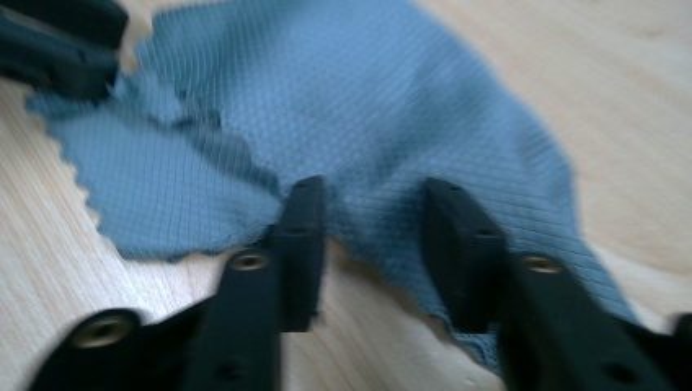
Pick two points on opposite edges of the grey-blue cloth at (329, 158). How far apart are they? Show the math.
Actual span ≈ 17.5 cm
Endpoints: (66, 158), (565, 158)
Span in pixels = 565 - 66 = 499 px
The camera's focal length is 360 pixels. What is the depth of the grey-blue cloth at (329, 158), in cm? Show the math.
Distance from the camera = focal length * actual span / span in pixels = 360 * 17.5 / 499 = 12.6 cm
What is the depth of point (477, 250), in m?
0.069
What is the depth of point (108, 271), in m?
0.119
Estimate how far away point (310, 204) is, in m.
0.082
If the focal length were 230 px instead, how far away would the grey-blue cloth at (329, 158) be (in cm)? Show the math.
Distance from the camera = focal length * actual span / span in pixels = 230 * 17.5 / 499 = 8.1 cm
